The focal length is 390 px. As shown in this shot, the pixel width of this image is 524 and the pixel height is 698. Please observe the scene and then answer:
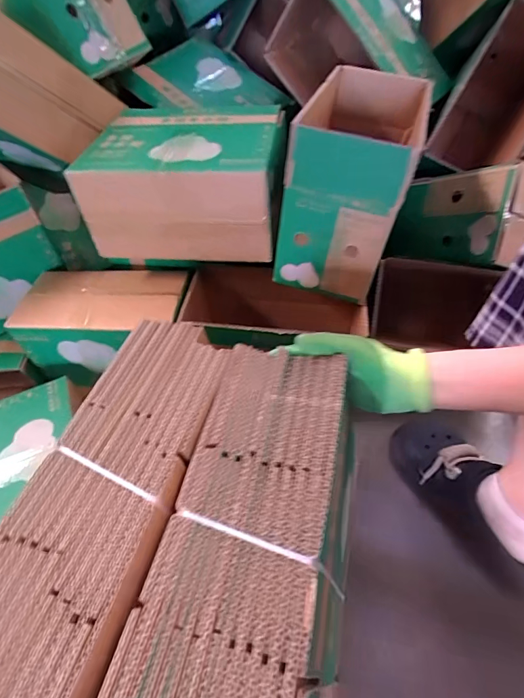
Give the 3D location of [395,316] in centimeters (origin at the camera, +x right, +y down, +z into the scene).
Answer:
(29.7, -7.3, 87.3)

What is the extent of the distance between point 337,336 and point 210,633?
272mm

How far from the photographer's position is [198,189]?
49.7cm

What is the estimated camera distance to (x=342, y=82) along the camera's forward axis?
0.585 m

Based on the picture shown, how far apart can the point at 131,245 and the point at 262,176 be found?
22.7cm

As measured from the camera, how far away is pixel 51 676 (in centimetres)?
26.3

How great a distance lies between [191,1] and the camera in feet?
2.874

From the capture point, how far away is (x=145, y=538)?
1.042 feet

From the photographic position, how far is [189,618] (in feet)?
0.932

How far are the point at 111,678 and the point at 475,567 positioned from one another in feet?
1.611

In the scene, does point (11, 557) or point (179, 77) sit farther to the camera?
point (179, 77)

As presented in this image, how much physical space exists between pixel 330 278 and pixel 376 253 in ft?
0.237

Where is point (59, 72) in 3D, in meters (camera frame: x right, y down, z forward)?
(-0.287, -0.392, 0.552)

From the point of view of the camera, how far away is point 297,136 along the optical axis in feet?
1.362

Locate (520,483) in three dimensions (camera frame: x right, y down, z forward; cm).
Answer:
(31.5, 16.4, 47.6)

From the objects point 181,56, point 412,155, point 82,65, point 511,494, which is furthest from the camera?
point 181,56

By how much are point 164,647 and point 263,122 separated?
2.001 feet

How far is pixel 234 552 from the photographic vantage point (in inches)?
12.15

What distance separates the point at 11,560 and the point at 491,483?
0.530 meters

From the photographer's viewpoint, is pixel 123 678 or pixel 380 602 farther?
pixel 380 602

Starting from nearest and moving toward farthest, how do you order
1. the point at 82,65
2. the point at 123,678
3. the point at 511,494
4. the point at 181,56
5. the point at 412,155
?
the point at 123,678, the point at 412,155, the point at 511,494, the point at 82,65, the point at 181,56

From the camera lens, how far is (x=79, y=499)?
34.5 centimetres
